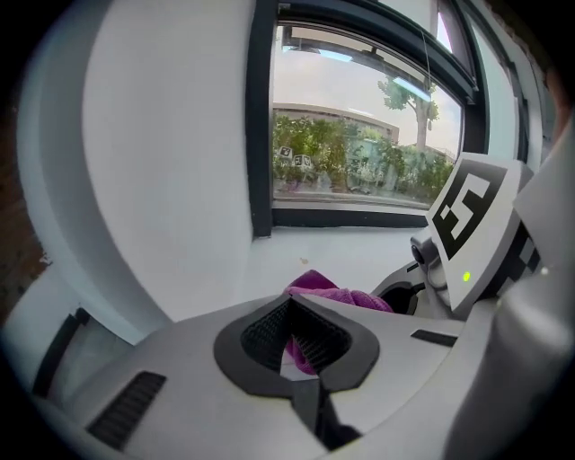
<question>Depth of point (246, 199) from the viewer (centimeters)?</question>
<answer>24.7 centimeters.</answer>
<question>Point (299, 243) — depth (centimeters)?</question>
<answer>30.0 centimeters.</answer>
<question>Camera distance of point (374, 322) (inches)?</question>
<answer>2.3 inches.</answer>
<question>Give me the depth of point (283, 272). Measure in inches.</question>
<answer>8.8 inches.</answer>
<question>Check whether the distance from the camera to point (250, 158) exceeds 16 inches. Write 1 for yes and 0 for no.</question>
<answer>0</answer>
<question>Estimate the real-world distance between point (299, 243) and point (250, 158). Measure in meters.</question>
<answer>0.200 meters.</answer>
